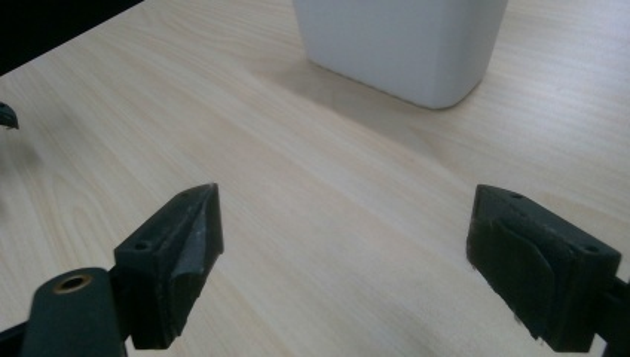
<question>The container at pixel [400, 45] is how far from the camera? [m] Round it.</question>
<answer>Maybe 0.20 metres.</answer>
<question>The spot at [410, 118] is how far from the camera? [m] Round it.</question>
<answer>Maybe 0.22 metres.</answer>
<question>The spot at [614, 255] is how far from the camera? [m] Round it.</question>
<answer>Maybe 0.06 metres.</answer>
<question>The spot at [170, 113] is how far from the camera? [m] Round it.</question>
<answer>Maybe 0.28 metres.</answer>
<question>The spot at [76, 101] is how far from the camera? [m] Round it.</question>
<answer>Maybe 0.32 metres.</answer>
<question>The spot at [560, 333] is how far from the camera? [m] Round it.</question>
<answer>Maybe 0.07 metres.</answer>
